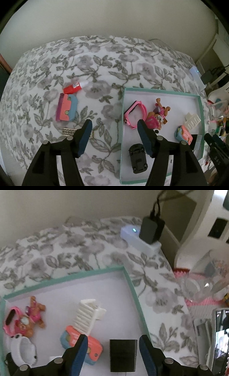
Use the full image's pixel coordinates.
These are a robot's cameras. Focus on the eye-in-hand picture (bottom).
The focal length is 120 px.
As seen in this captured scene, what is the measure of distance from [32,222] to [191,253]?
22.29 inches

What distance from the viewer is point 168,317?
0.729 feet

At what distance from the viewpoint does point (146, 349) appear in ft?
0.256

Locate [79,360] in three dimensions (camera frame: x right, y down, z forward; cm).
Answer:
(-2.6, 5.7, 7.6)

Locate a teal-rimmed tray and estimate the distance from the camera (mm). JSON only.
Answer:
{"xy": [135, 292], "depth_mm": 216}

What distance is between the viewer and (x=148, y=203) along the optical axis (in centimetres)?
42.6

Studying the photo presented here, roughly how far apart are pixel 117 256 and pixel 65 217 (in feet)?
0.987

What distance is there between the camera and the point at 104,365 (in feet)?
0.551

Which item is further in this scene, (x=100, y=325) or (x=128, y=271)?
(x=128, y=271)

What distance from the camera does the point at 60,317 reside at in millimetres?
211

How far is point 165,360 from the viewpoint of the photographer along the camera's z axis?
6.1cm

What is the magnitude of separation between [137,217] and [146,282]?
0.317 metres

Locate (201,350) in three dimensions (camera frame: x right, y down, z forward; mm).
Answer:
(187, 130, 181)

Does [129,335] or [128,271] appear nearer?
[129,335]

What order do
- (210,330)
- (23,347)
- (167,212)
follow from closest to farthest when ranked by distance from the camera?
1. (23,347)
2. (210,330)
3. (167,212)

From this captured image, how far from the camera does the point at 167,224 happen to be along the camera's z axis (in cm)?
40.7

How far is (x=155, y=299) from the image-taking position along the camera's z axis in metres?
0.244

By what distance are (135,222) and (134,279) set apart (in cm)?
26.4

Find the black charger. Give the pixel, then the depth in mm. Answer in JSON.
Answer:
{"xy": [123, 355], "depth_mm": 154}
